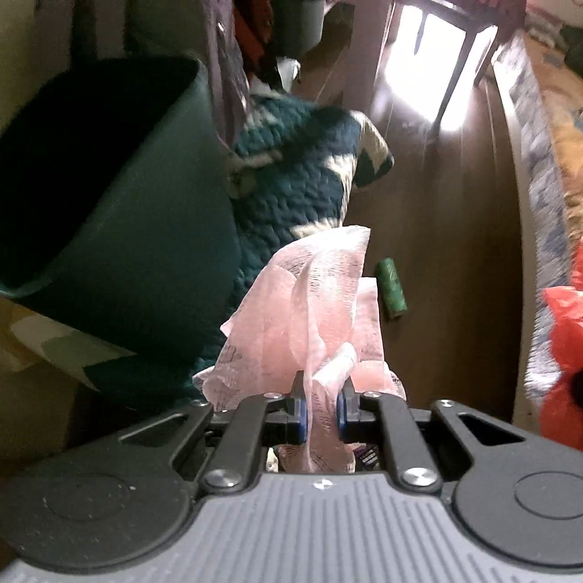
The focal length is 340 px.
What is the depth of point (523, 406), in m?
0.54
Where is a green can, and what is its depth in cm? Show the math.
Pixel: (386, 276)
Edge pixels: (381, 260), (398, 316)
Span in pixels = √((398 − 381)² + (316 − 260)²) = 59 px
True span ≈ 14.5 cm
Depth = focal length × true span ÷ span in pixels = 340 × 14.5 ÷ 59 = 83.6 cm
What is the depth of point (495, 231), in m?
0.93
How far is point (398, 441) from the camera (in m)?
0.07
